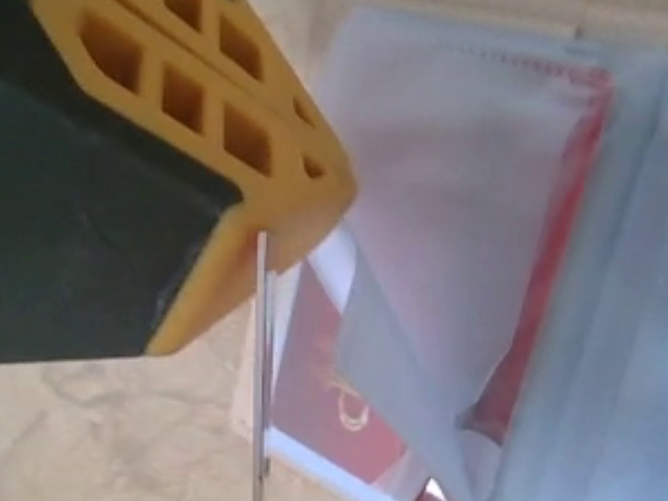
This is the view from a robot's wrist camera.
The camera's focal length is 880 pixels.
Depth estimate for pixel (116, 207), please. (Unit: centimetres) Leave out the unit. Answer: 10.8
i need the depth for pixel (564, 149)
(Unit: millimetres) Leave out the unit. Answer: 156
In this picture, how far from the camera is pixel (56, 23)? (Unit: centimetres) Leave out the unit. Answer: 10.4
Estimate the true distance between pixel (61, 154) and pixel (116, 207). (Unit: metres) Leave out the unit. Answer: 0.011
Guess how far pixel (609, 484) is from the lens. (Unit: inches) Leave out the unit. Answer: 5.7
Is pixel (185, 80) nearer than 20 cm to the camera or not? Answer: Yes
